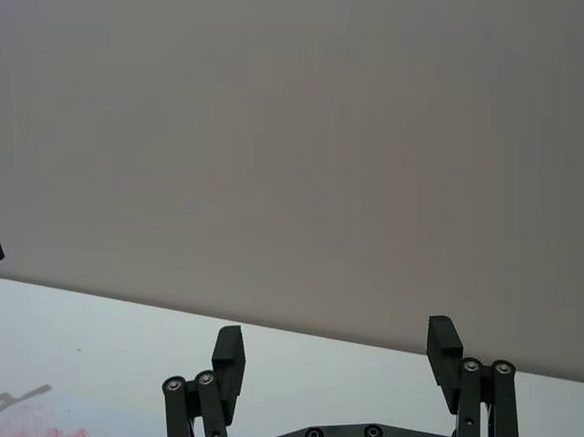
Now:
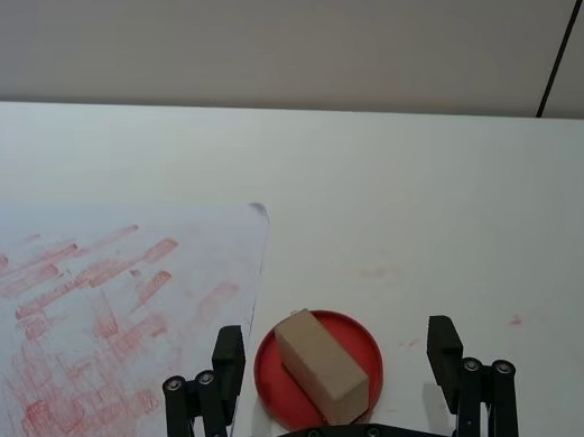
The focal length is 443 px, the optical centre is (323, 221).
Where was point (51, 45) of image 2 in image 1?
[192, 269]
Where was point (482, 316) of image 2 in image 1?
out of view
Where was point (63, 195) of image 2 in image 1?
hidden
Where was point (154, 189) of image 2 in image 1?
[256, 418]
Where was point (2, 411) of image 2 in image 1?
out of view
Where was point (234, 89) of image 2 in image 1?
[334, 323]
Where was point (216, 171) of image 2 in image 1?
[313, 407]
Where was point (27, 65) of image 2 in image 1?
[169, 280]
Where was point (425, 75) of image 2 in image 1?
[508, 337]
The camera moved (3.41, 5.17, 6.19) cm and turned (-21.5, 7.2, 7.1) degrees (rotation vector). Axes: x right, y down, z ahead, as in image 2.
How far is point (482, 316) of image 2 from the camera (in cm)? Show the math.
Same point in image 1: out of view, so can't triangulate
Estimated depth ≈ 24.4 cm
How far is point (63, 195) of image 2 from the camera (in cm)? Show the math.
Same point in image 1: hidden, so can't triangulate
Estimated depth ≈ 32.1 cm
